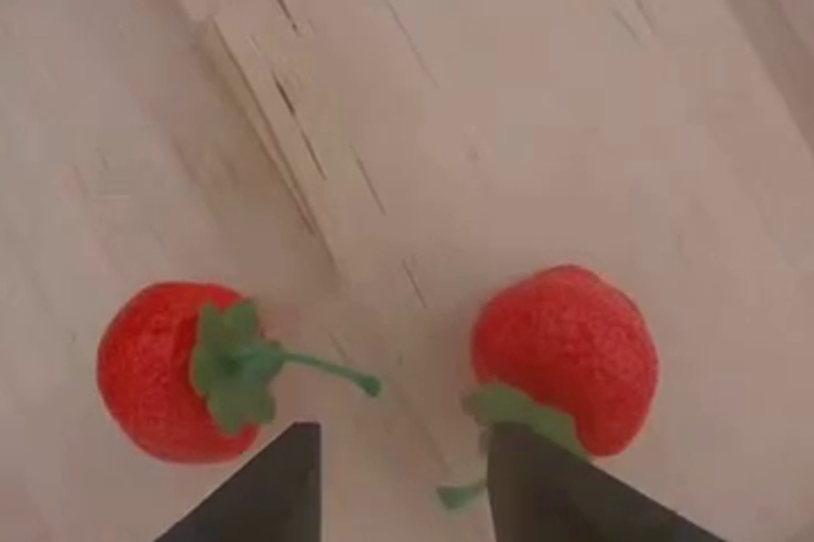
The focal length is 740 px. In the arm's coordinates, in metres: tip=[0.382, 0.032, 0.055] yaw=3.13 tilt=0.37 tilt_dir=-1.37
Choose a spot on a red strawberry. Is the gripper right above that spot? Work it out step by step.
Red strawberry: pixel (187, 370)
Where the gripper would land: (411, 399)
Error right in the picture ≈ -0.044 m
Error up in the picture ≈ 0.008 m
Picture right, in the arm's axes = (cos(yaw), sin(yaw)) = (cos(3.13), sin(3.13)) = (-1.000, 0.012)
Picture up, in the arm's axes = (-sin(yaw), cos(yaw)) = (-0.012, -1.000)
Move = error right * picture right + error up * picture up = -0.044 * (-1.000, 0.012) + 0.008 * (-0.012, -1.000) = (0.044, -0.009) m
Goal = tip + move = (0.382, 0.032) + (0.044, -0.009) = (0.426, 0.023) m
Length of the move = sqrt(0.044^2 + (-0.009)^2) = 0.045 m
Lined up (within 0.02 m)? 0.045 >= 0.02, so no
